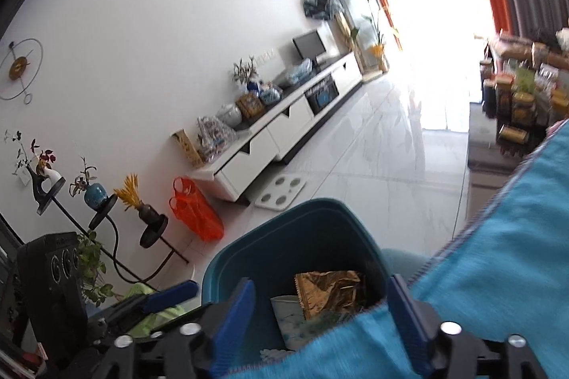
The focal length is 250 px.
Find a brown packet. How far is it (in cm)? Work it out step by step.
Position in the image: (336, 292)
Opposite edges: (299, 297), (364, 289)
Apparent size = sqrt((364 - 299)**2 + (297 - 289)**2) = 65 px
Physical size ~ 7.8 cm
Depth = focal length * physical size / apparent size = 250 * 7.8 / 65 = 30.0 cm
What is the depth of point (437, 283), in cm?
12.4
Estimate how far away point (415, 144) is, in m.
1.37
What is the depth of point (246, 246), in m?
0.27
